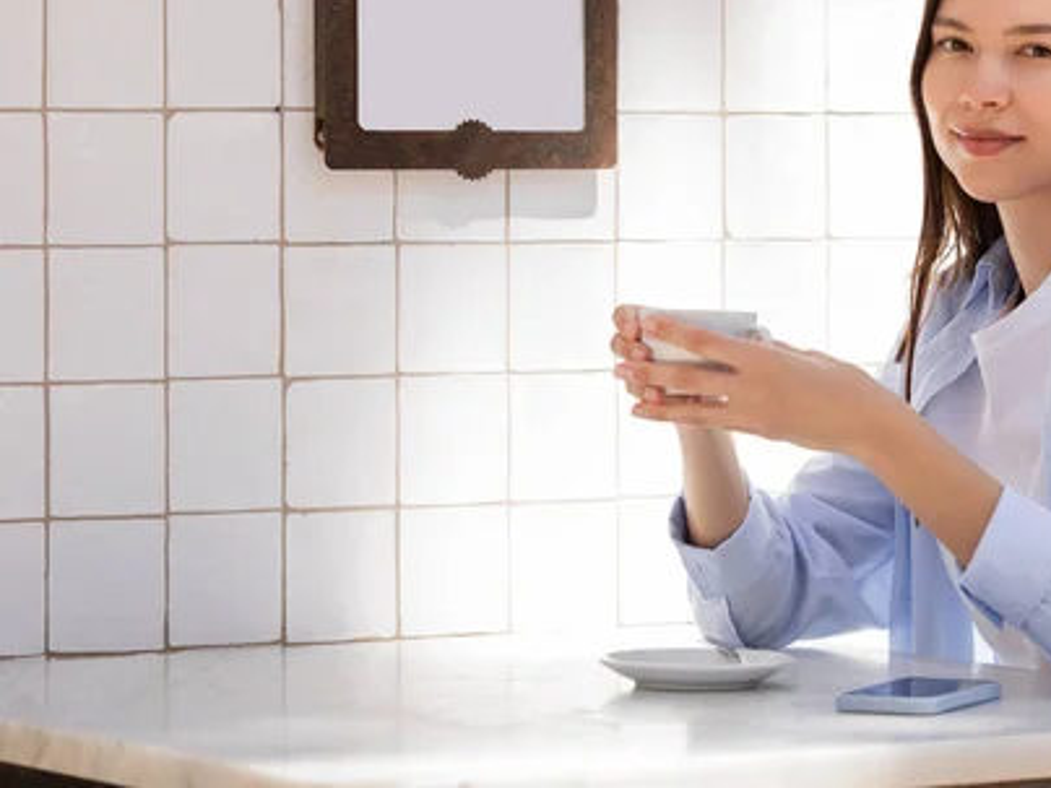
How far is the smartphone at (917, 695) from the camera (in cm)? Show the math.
Edges: (836, 698), (1000, 697)
Real size across the view ≈ 13.8 cm
Apparent size = √((1000 − 836)² + (698 − 697)²) = 164 px
Focal length ≈ 3930 px
Depth = focal length × real size ÷ apparent size = 3930 × 13.8 ÷ 164 = 330.7 cm
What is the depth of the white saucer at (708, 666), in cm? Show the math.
Edges: (603, 664), (792, 664)
Real size across the view ≈ 16.7 cm
Apparent size = 792 − 603 = 189 px
Depth = focal length × real size ÷ apparent size = 3930 × 16.7 ÷ 189 = 347.3 cm
